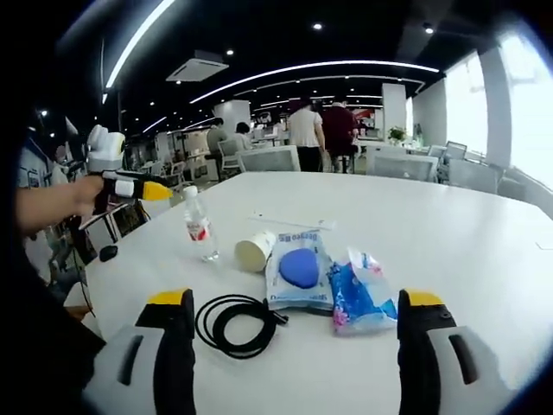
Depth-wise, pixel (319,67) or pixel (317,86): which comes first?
Pixel (319,67)

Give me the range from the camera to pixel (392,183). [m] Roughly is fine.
0.8m

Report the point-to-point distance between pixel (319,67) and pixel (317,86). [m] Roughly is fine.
1.4m

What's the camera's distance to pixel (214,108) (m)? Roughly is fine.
4.8m

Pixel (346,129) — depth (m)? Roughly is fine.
2.3m

